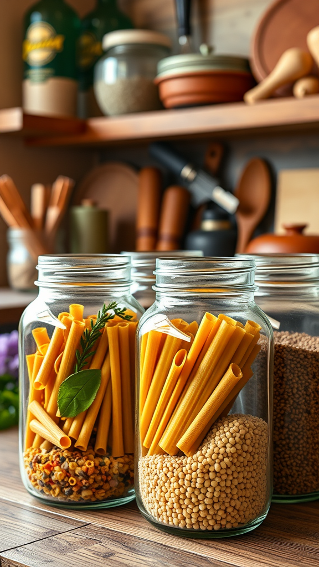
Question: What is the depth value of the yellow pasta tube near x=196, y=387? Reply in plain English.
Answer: The yellow pasta tube near x=196, y=387 sits 70.8cm from the camera.

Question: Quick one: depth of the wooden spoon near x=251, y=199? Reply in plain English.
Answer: The wooden spoon near x=251, y=199 has a depth from the camera of 155.6cm.

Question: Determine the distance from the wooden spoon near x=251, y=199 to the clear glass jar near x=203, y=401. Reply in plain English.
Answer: Going straight from the wooden spoon near x=251, y=199 to the clear glass jar near x=203, y=401 covers 88.2cm.

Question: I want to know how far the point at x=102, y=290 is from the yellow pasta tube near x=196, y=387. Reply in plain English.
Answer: From the point at x=102, y=290 to the yellow pasta tube near x=196, y=387 it is 12.3cm.

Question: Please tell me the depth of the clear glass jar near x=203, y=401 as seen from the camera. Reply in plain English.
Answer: The distance from the camera to the clear glass jar near x=203, y=401 is 70.8cm.

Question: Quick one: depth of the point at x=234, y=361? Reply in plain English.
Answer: Measured from the camera, the point at x=234, y=361 is 71.6cm away.

